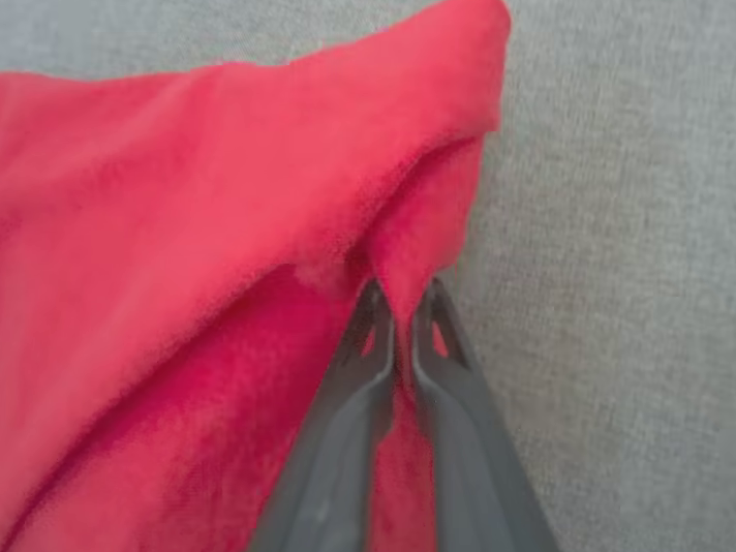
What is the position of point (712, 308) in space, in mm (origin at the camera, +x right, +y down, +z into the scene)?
(85, 8, 118)

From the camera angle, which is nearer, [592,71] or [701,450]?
[701,450]

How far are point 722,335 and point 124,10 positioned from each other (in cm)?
22.7

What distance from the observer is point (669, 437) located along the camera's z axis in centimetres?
11.8

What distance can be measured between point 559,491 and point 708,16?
0.139 meters

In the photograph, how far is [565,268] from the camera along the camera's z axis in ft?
0.425

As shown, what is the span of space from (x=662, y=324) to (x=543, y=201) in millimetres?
43

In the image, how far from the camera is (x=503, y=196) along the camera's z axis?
137mm

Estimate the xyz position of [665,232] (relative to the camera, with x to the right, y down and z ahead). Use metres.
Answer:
(0.077, -0.011, 0.124)

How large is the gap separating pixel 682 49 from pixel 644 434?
0.350 feet

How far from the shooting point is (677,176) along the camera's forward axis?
12.5 centimetres

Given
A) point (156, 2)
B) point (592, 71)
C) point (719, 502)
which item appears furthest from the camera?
point (156, 2)

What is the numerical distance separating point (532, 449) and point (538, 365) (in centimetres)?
2.0

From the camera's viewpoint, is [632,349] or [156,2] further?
[156,2]

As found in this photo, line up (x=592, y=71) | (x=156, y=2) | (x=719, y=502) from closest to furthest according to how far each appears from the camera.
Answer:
(x=719, y=502) < (x=592, y=71) < (x=156, y=2)

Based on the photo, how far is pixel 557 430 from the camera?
125mm

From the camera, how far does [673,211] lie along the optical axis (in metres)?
0.124

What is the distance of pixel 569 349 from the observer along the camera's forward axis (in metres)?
0.127

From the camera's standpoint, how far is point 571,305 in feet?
0.420

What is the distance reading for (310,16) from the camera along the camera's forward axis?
168mm

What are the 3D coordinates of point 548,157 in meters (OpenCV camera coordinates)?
(0.050, -0.033, 0.136)

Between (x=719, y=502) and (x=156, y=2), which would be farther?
(x=156, y=2)

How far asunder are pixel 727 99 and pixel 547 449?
10.5cm
